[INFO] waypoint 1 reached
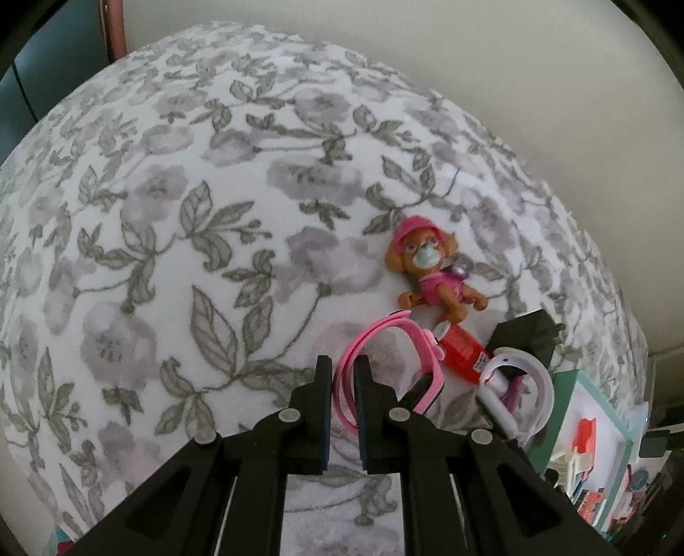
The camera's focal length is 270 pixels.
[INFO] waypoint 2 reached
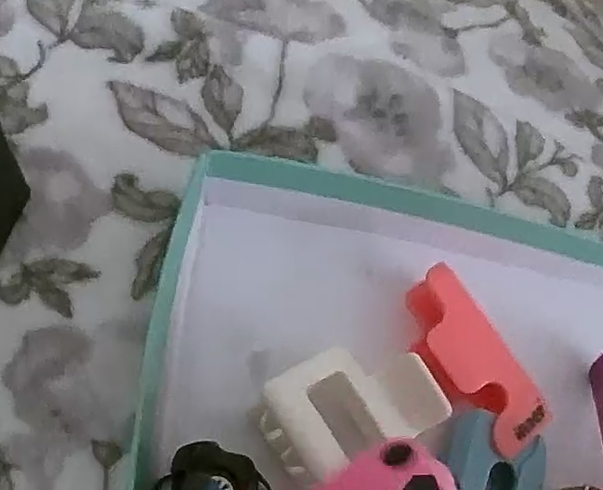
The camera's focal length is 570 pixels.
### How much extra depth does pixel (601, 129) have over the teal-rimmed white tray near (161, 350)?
Roughly 13.4 cm.

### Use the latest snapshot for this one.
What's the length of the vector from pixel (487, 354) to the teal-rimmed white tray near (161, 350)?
Roughly 10.8 cm.

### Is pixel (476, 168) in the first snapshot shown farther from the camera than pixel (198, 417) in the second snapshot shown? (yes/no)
Yes.

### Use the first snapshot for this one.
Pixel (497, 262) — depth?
Roughly 21.4 cm.

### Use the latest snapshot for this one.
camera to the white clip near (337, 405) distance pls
Roughly 16.3 cm.

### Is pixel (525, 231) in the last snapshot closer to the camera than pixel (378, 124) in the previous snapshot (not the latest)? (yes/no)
Yes.

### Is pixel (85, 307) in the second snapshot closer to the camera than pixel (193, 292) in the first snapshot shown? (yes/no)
No.

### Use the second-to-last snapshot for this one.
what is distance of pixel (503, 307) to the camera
Roughly 19.8 cm.

